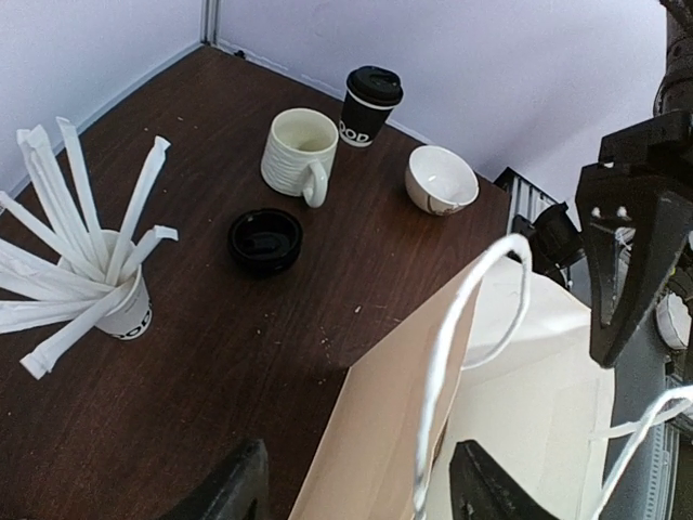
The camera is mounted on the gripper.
**From where this photo was taken, how far away is the spot at (263, 217)?
Options: 17.4 inches | 7.9 inches**
17.4 inches

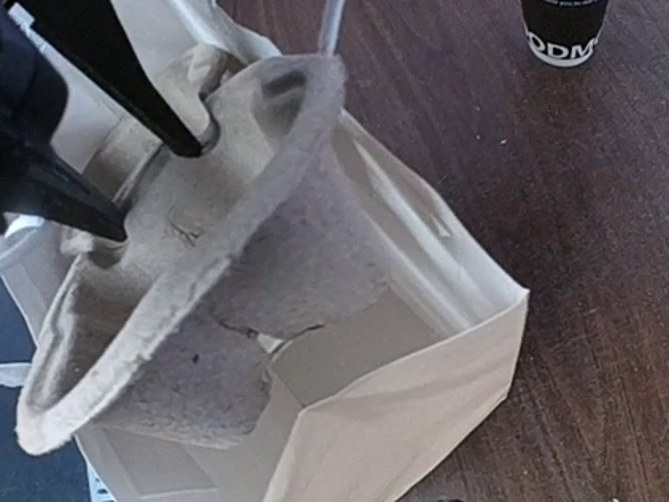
**From where this photo was taken, how far away is the spot at (561, 256)?
Options: 7.9 inches | 14.6 inches**
14.6 inches

